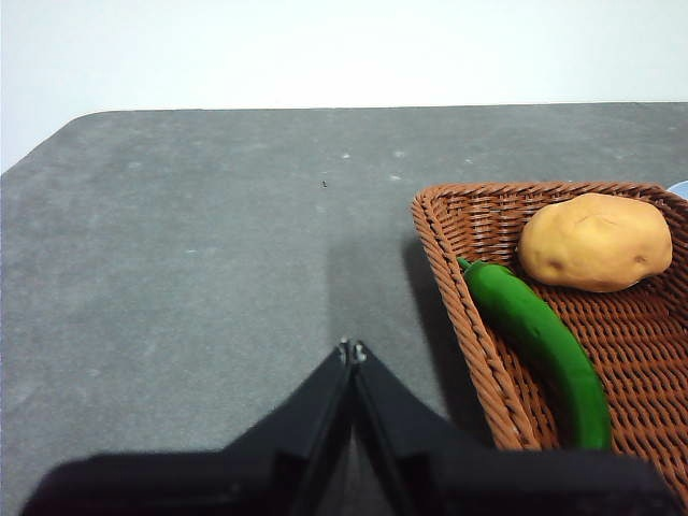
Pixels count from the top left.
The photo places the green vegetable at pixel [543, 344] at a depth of 0.254 m.
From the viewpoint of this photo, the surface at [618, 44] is 0.742 m away.
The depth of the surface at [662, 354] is 0.282 m.
